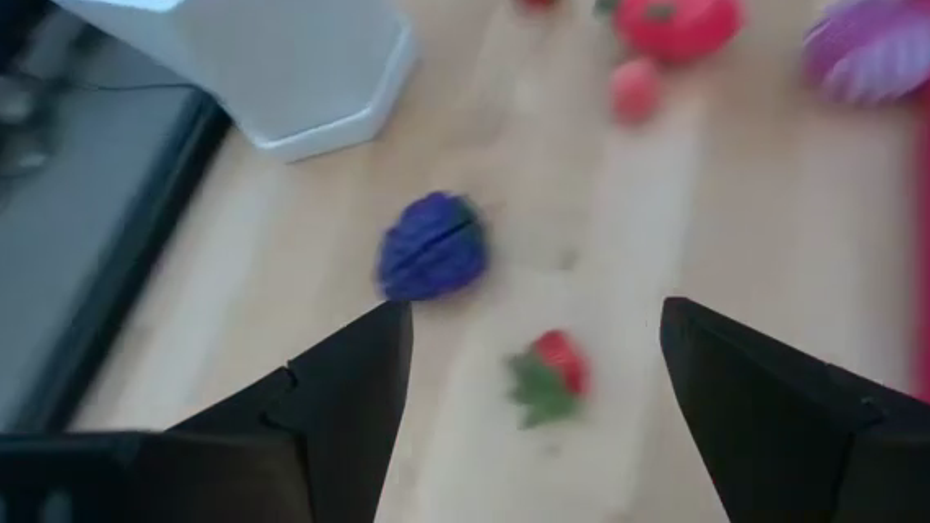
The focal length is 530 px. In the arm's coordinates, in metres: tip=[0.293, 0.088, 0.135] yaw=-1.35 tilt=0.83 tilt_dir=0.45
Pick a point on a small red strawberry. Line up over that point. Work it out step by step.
Small red strawberry: pixel (548, 375)
Spot straight below the gripper: (595, 413)
Offset right in the image ≈ -0.016 m
Offset up in the image ≈ 0.012 m
Image right, in the arm's axes = (cos(yaw), sin(yaw)) = (cos(-1.35), sin(-1.35)) = (0.219, -0.976)
Image up, in the arm's axes = (-sin(yaw), cos(yaw)) = (0.976, 0.219)
Move = offset right × image right + offset up × image up = -0.016 × (0.219, -0.976) + 0.012 × (0.976, 0.219) = (0.008, 0.018) m
Goal = tip + move = (0.293, 0.088) + (0.008, 0.018) = (0.301, 0.106) m
Length of the move = √(0.008² + 0.018²) = 0.01970 m
Lined up before moving (within 0.02 m)? 0.01970 < 0.02, so yes
